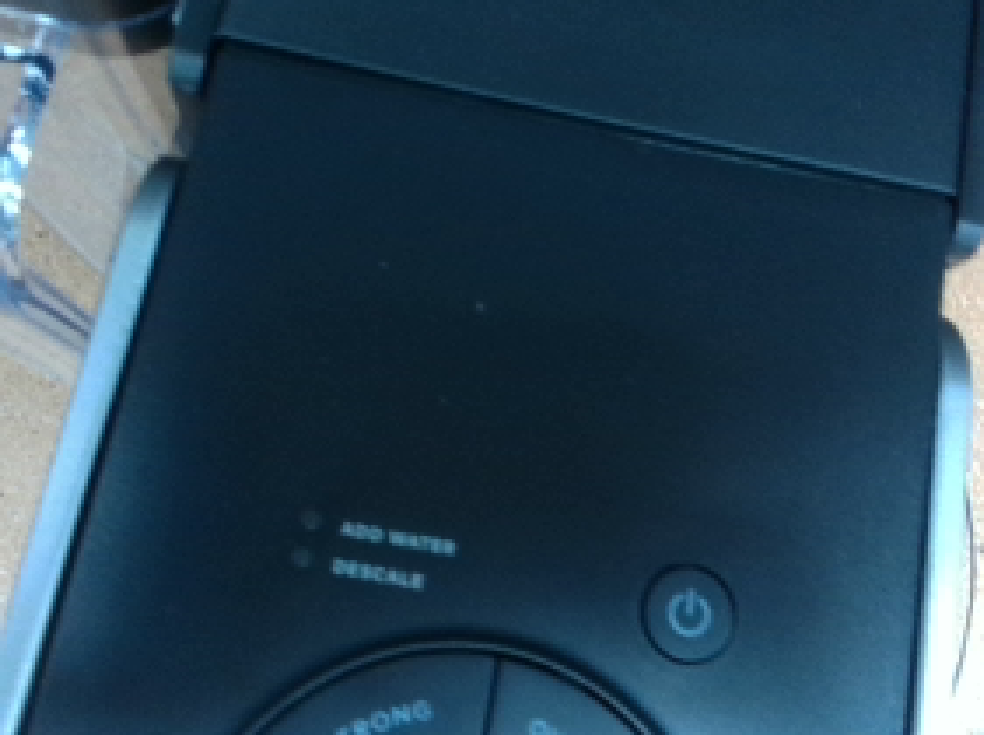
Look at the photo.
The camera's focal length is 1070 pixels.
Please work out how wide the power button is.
Approx. 1.1 cm.
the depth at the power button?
Approx. 13.8 cm.
